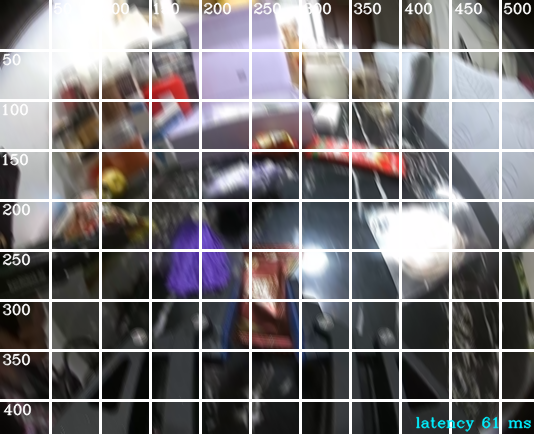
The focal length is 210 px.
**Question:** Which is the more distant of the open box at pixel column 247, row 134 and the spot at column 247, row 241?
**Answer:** The open box at pixel column 247, row 134

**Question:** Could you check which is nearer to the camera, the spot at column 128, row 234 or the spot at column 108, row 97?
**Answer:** The spot at column 128, row 234

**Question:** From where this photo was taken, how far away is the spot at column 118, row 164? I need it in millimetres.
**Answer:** Roughly 293 millimetres

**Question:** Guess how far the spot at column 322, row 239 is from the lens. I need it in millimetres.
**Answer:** Roughly 172 millimetres

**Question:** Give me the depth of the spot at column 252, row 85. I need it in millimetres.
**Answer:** Roughly 400 millimetres

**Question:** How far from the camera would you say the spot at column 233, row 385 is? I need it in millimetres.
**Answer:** Roughly 106 millimetres

